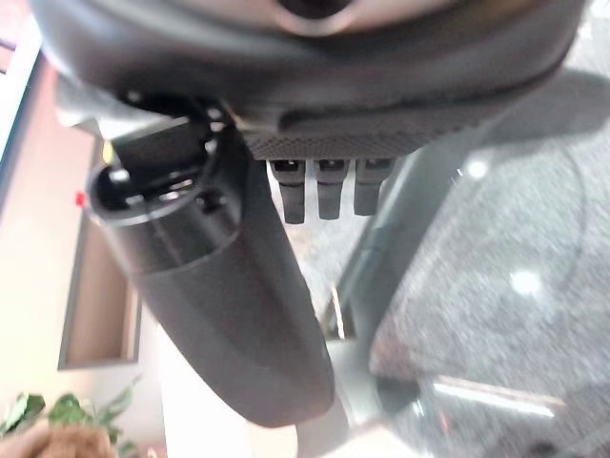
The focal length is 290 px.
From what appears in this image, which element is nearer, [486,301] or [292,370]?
[292,370]

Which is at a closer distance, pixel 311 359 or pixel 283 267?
pixel 283 267

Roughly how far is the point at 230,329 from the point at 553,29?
0.283 feet

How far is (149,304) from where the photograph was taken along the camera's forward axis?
6.8 centimetres

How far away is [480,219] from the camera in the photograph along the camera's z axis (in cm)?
57.4

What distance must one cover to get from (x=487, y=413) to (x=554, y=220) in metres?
0.357

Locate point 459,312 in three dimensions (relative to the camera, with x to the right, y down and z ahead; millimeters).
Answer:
(316, 149, 580)

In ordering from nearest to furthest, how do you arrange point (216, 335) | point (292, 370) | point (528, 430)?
point (216, 335) < point (292, 370) < point (528, 430)

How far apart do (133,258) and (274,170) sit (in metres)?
0.056

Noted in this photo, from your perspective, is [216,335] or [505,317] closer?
[216,335]

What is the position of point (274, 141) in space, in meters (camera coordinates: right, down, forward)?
(-0.007, -0.024, 0.071)

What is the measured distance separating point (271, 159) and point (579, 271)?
584mm

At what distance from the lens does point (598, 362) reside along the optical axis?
0.423 m

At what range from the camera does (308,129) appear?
6.0 centimetres

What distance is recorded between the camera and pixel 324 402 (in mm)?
117

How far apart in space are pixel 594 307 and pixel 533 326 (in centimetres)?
8.8

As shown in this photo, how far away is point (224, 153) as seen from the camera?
0.058 meters

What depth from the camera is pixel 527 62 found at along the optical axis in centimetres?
4.8

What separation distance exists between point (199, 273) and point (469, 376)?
647 millimetres

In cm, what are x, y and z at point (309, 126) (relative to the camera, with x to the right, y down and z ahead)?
(0.1, -2.3, 5.9)

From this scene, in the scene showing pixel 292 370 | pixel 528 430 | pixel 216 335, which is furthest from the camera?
pixel 528 430

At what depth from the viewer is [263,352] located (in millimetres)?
82

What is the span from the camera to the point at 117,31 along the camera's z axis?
4.1 cm
